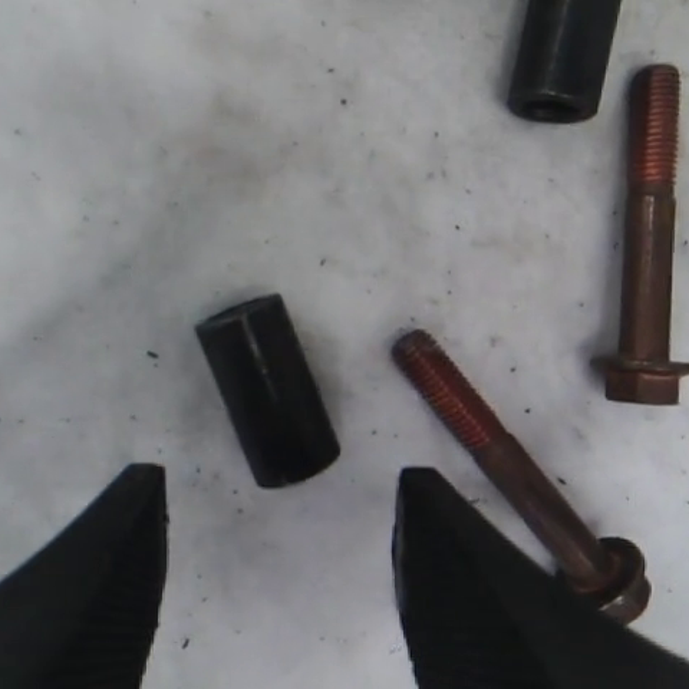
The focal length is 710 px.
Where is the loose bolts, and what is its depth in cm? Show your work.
Pixel: (501, 452)
Opposite edges: (392, 352), (643, 609)
Apparent size = √((643 - 392)² + (609 - 352)²) = 359 px
Real size ≈ 7.2 cm
Distance from the camera = focal length · real size / apparent size = 710 · 7.2 / 359 = 14.2 cm
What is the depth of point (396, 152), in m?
0.15
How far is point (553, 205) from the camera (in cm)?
15.4
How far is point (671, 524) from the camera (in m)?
0.16
